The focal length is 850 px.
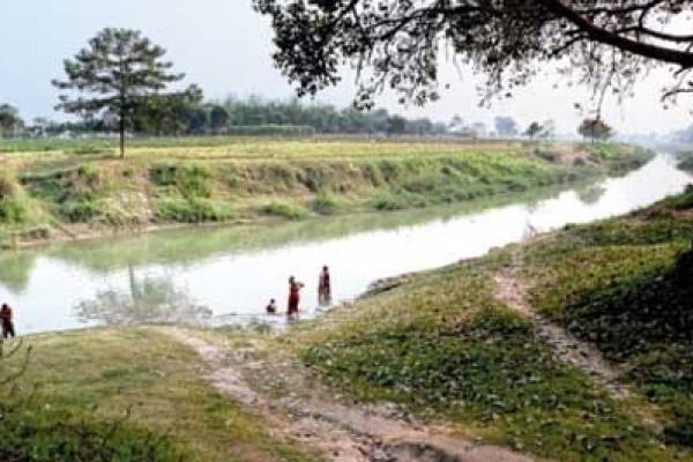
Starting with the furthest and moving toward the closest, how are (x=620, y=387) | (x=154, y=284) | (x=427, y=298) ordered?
(x=154, y=284) → (x=427, y=298) → (x=620, y=387)

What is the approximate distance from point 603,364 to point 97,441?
932cm

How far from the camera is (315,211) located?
228ft

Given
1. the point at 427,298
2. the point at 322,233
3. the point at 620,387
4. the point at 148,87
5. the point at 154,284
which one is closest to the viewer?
the point at 620,387

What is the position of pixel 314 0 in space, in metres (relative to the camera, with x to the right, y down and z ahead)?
(-0.53, -3.83, 14.05)

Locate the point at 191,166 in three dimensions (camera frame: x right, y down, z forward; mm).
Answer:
(-12534, -5172, 68188)

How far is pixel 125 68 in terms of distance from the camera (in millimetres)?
67812

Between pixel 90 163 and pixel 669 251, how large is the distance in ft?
163

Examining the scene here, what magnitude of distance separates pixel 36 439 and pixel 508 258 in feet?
78.6

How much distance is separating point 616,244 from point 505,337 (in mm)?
12777

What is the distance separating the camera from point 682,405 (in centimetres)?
1286

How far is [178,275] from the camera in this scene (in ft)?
132

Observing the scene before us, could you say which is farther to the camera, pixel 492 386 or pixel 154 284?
pixel 154 284

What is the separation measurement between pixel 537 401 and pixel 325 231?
4517 cm

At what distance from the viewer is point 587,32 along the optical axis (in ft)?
49.0

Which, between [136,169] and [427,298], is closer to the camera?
[427,298]

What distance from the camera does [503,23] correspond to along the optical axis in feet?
50.4

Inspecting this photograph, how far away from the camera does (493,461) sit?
1133 centimetres

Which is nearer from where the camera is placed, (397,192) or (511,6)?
(511,6)

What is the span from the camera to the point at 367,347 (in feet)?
61.2

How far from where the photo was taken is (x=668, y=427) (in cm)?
1227

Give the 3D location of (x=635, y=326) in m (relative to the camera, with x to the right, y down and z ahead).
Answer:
(5.61, 1.85, 16.38)

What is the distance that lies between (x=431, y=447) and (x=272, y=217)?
5431 centimetres
